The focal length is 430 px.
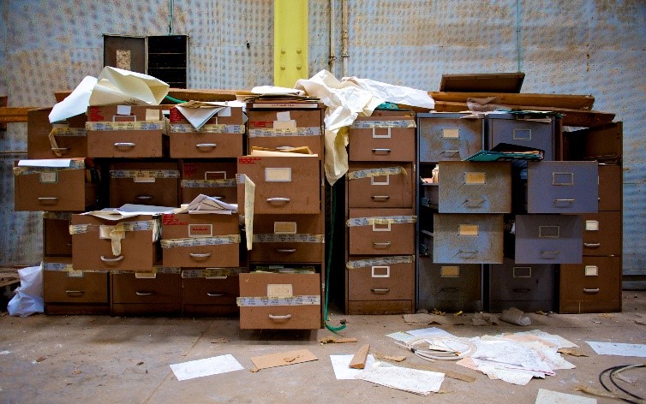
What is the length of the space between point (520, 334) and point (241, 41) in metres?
3.24

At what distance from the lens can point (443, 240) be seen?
8.44 feet

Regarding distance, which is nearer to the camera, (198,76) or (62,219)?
(62,219)

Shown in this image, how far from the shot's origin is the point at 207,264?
7.98 feet

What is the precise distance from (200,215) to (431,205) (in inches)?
57.2

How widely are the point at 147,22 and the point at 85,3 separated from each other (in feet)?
1.90

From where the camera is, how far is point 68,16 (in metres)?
3.85

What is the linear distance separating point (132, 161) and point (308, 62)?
1825mm

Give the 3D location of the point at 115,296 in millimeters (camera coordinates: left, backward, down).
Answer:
(1393, -2867, 635)

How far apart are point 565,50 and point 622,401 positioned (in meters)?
3.26

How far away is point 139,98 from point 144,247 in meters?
1.01

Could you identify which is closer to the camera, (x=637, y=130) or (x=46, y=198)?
(x=46, y=198)

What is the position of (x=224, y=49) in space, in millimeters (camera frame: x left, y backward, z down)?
(900, -3891, -1391)

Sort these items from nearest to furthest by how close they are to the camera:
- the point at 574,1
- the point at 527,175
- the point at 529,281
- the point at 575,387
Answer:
the point at 575,387, the point at 527,175, the point at 529,281, the point at 574,1

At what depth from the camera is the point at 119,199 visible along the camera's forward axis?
9.53 feet

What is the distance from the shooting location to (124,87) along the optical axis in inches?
110

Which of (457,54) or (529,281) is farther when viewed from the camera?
(457,54)

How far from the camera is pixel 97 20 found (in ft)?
12.6

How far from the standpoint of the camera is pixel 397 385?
185cm

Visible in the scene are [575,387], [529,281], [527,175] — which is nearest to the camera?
[575,387]

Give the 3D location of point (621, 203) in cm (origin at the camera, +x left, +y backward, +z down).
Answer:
(-215, -308, 1)

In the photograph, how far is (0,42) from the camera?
3.85 metres

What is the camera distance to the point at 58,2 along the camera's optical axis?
12.6ft
